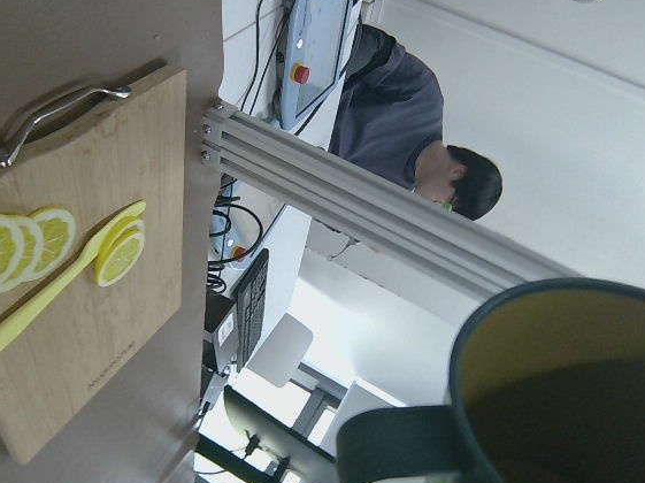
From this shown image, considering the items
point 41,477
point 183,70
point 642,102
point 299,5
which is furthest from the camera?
point 642,102

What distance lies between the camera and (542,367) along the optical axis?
169mm

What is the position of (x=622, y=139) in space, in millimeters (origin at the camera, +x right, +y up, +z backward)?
(1219, 414, -2195)

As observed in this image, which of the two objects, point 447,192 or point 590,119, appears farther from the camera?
point 590,119

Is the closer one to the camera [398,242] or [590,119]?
[398,242]

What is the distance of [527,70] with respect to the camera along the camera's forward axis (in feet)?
7.251

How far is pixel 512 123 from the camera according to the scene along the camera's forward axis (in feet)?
7.692

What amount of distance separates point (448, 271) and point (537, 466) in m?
0.306

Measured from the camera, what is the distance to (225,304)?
1.046 metres

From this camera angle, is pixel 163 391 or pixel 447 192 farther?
pixel 447 192

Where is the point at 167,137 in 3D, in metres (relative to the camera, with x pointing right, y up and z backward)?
(-0.135, 0.091, -0.465)

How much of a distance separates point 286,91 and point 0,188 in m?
0.623

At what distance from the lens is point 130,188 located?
17.70 inches

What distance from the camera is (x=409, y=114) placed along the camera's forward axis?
159.5cm

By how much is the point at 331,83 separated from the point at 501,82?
57.36 inches

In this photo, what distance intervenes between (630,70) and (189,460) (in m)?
2.054

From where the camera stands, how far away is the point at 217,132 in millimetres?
527

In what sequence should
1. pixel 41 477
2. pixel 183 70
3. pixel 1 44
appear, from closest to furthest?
pixel 1 44
pixel 183 70
pixel 41 477

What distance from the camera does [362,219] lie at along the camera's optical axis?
1.649 ft

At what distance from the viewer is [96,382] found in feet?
1.827

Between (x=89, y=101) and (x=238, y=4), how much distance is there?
383 mm

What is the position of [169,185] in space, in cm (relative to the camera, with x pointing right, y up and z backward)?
(-14.5, 5.3, -50.5)

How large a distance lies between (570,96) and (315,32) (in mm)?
1656
